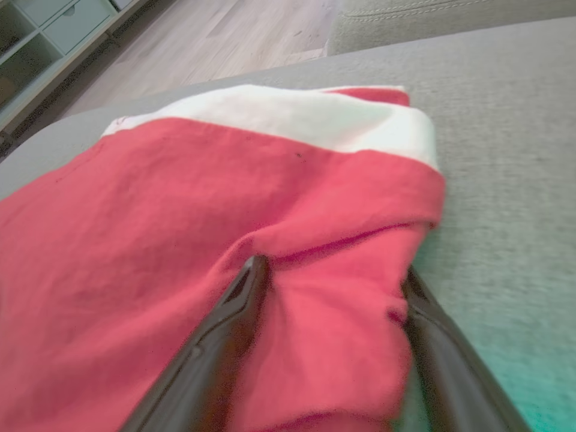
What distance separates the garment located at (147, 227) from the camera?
99 mm
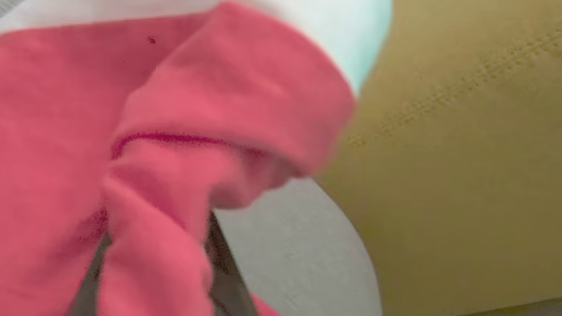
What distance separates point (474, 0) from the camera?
437 mm
